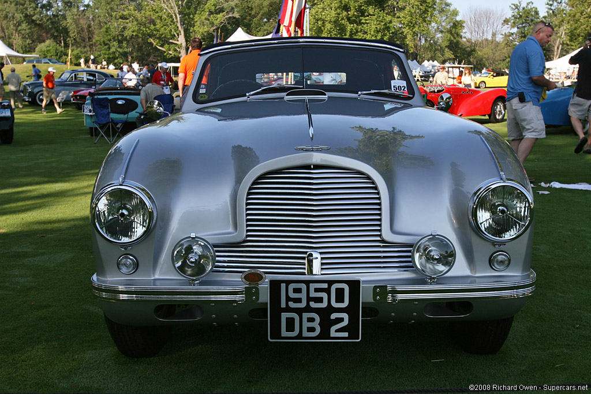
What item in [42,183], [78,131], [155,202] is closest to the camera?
[155,202]

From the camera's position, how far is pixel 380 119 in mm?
3068

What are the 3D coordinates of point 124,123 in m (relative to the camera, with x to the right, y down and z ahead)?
(-4.11, -1.76, 13.96)

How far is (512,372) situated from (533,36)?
547 centimetres

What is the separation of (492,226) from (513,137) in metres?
5.24

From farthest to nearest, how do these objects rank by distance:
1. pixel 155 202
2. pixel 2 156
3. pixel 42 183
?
pixel 2 156, pixel 42 183, pixel 155 202

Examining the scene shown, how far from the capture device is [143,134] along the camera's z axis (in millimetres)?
2861

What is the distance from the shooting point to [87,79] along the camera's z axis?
2644 cm

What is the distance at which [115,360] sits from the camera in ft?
9.61

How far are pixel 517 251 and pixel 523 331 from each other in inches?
37.0

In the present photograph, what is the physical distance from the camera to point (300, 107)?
10.7ft

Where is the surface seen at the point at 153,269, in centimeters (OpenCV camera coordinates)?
(-60, 30, 246)

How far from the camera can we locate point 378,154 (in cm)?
258

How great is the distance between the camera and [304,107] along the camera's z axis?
10.6 feet

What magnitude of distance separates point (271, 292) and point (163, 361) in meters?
0.92

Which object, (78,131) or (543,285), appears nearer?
(543,285)

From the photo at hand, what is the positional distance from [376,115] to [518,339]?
4.67 ft

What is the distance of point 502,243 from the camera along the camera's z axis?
246 centimetres

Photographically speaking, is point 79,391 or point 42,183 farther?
point 42,183

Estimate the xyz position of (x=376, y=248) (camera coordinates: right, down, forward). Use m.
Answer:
(0.34, 0.22, 2.45)

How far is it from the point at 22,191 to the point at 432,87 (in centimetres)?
1668

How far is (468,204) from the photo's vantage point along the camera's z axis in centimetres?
247

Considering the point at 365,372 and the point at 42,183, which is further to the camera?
the point at 42,183
